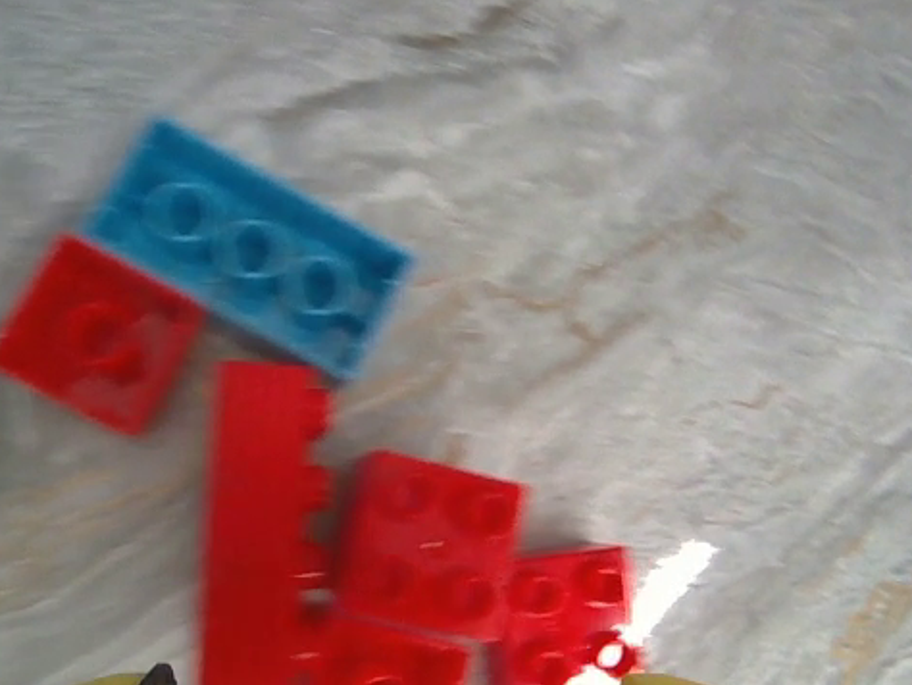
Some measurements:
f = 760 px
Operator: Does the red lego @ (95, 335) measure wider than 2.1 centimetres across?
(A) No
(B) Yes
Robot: B
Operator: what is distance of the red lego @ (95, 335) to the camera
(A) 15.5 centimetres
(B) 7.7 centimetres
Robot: A
